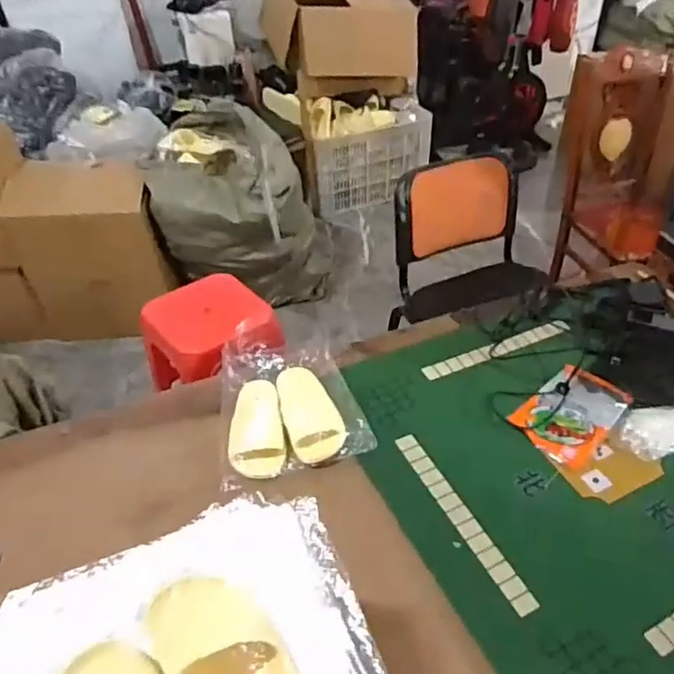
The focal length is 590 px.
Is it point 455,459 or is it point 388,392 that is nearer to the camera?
point 455,459

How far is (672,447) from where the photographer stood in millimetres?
1117

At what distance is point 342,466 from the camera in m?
1.093

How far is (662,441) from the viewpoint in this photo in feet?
3.602

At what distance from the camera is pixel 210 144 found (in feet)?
7.879

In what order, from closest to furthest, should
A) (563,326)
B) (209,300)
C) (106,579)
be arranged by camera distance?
(106,579), (563,326), (209,300)

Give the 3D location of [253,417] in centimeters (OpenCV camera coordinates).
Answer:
(-16.2, 16.4, 120.0)

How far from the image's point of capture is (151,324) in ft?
6.159

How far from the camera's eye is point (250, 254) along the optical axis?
8.185ft

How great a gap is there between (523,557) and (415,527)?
194mm

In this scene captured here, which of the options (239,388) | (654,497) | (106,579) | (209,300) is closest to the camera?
(106,579)

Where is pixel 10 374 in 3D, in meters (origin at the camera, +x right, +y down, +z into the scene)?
(-0.823, 0.105, 1.641)

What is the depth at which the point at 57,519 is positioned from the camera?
41.57 inches

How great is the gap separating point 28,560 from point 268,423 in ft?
1.475

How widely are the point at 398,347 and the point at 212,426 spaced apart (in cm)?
46.3

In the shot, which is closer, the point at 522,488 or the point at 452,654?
the point at 452,654

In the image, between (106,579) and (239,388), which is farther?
(239,388)

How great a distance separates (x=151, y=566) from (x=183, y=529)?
53mm

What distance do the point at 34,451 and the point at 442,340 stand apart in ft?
2.867

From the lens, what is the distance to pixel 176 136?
2.398m

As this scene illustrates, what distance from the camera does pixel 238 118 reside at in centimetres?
241.6

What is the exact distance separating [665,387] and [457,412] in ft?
1.466

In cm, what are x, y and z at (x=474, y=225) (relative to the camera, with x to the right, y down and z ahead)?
(48.0, -38.3, 201.8)
